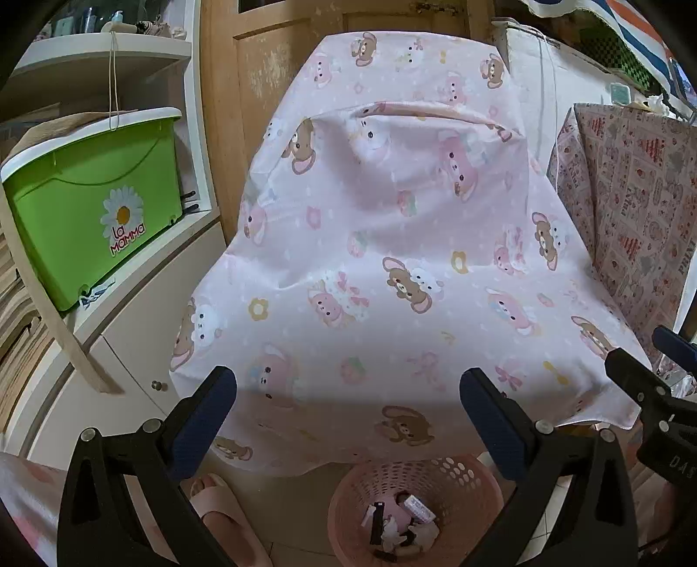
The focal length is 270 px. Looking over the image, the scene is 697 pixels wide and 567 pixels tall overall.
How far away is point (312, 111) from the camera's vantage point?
395mm

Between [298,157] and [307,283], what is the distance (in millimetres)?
151

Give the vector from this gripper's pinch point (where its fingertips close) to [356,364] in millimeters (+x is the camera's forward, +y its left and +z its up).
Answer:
(93, -9, -28)

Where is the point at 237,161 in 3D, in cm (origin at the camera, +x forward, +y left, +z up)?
(66.4, 31.6, 37.6)

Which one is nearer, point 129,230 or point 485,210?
point 485,210

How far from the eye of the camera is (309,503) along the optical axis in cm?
42.4

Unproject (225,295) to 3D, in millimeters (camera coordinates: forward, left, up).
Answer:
(288, 140, -5)

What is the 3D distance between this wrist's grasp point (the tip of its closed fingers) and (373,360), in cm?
10.2

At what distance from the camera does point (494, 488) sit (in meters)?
0.26

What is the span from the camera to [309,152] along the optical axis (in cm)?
28.4

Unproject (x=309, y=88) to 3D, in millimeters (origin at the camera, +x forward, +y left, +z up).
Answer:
(384, 69, 370)

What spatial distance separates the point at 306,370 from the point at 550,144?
630 mm

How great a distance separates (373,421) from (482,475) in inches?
9.82

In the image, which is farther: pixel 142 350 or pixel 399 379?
pixel 142 350

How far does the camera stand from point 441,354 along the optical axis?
0.743 ft

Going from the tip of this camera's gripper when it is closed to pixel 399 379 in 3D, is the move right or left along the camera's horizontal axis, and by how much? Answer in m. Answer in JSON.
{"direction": "right", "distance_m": 0.043}

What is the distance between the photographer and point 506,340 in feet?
0.76

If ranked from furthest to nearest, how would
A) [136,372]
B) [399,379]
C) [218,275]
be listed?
1. [136,372]
2. [218,275]
3. [399,379]

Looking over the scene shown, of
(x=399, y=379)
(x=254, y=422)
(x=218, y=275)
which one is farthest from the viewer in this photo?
(x=218, y=275)

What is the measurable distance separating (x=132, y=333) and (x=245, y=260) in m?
0.27

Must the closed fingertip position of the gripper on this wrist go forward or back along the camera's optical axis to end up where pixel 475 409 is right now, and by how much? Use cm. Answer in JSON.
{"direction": "back", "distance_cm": 4.1}

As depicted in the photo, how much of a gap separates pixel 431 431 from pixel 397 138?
309 millimetres

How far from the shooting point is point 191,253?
51.8 cm

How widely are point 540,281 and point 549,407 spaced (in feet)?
0.67

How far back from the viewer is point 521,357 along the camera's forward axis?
8.33 inches

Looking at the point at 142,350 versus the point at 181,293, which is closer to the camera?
the point at 142,350

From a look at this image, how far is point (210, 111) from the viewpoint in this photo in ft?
1.85
